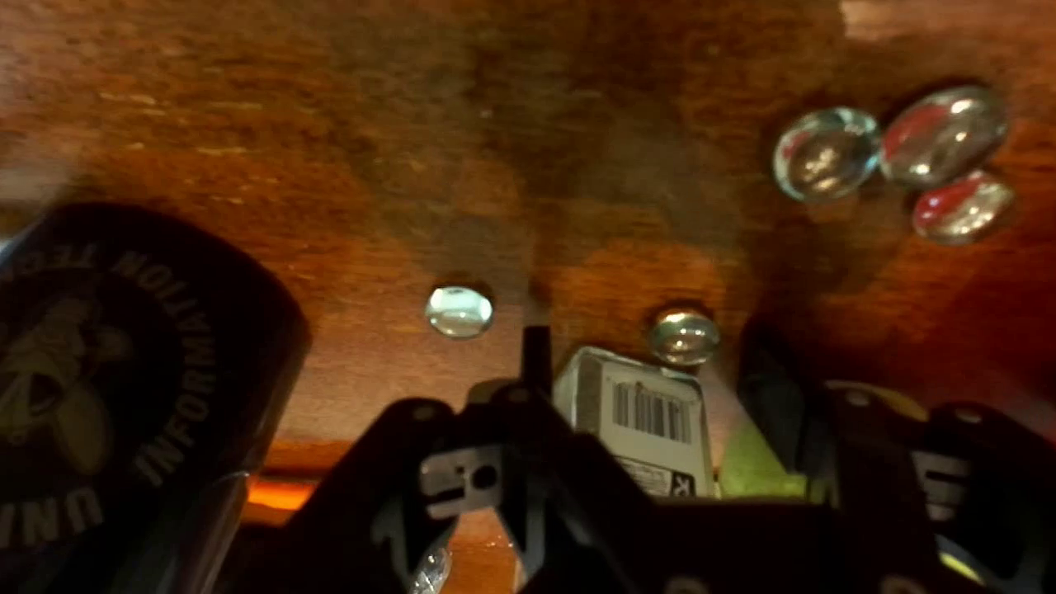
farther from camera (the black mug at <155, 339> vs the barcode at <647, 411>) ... The barcode.
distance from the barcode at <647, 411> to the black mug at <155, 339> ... 119 mm.
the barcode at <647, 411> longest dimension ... 21 mm.
